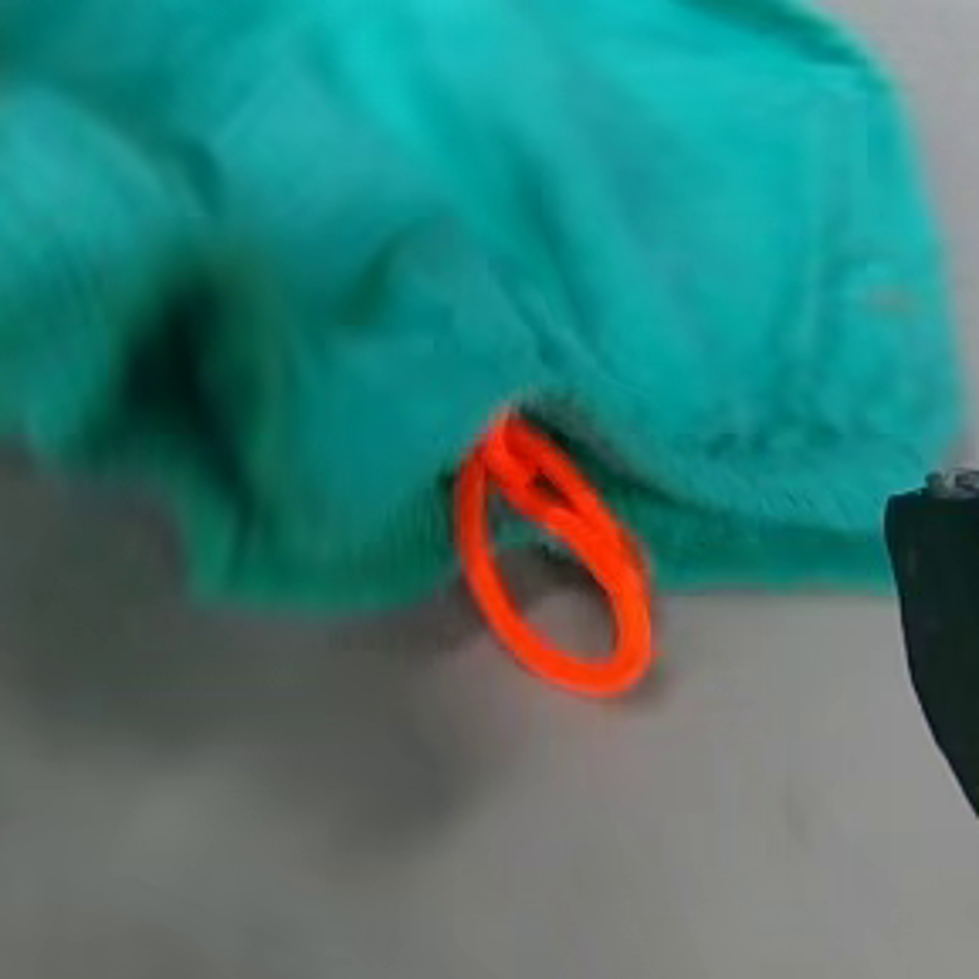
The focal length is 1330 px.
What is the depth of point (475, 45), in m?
0.321
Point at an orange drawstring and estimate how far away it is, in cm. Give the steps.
Pixel: (516, 462)
Edges: (486, 615), (612, 518)
Apparent size = sqrt((612 - 486)^2 + (615 - 518)^2) = 159 px
Physical size: about 2.8 cm
Depth = focal length * physical size / apparent size = 1330 * 2.8 / 159 = 23.4 cm
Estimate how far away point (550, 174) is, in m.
0.293
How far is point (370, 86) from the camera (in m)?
0.310
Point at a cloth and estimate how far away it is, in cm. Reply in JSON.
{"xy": [337, 89], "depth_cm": 30.6}
